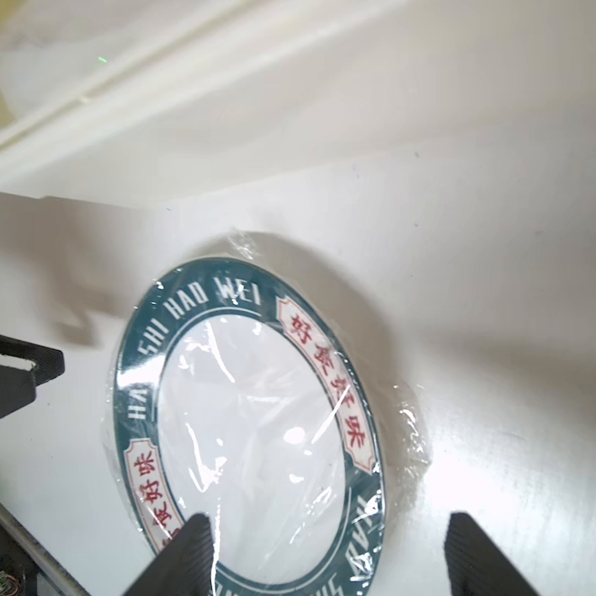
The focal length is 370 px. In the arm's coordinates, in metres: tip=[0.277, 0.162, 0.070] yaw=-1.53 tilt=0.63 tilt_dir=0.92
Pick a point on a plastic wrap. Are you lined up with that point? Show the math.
Plastic wrap: at (245, 437)
Going straight down, the gripper lands at: (396, 453)
Gap right in the image: about -0.076 m
Gap up in the image: about -0.008 m, after correcting for the viewing angle (in raw pixels, the point is above the landing spot)
Image right, in the arm's axes = (cos(yaw), sin(yaw)) = (cos(-1.53), sin(-1.53)) = (0.041, -0.999)
Image up, in the arm's axes = (-sin(yaw), cos(yaw)) = (0.999, 0.041)
Move = gap right * image right + gap up * image up = -0.076 * (0.041, -0.999) + (-0.008) * (0.999, 0.041) = (-0.011, 0.076) m
Goal = tip + move = (0.277, 0.162) + (-0.011, 0.076) = (0.266, 0.238) m
Distance to move = sqrt((-0.011)^2 + 0.076^2) = 0.077 m
Lined up (within 0.02 m)? 0.077 >= 0.02, so no
